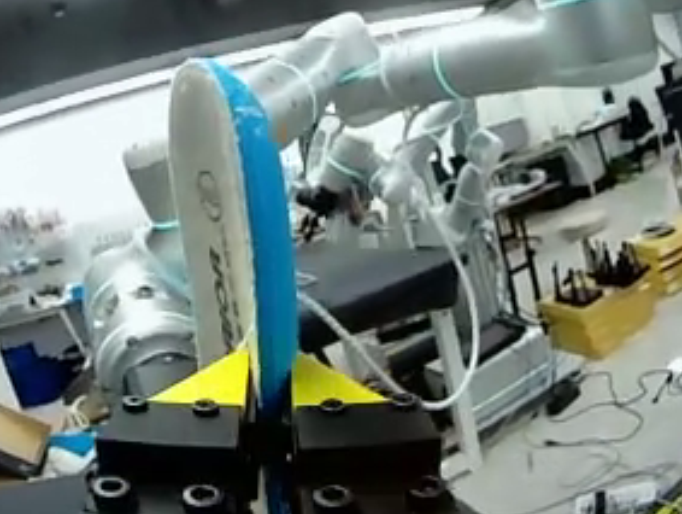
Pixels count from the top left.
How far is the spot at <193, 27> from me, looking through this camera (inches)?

Around 164.2 inches.

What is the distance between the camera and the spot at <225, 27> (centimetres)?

Around 425.9 centimetres.

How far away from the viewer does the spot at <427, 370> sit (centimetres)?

Around 185.0 centimetres.

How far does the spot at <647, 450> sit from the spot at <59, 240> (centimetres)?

Around 472.5 centimetres.

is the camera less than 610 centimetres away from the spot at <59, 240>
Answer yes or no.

Yes.

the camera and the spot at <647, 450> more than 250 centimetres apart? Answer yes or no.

No.

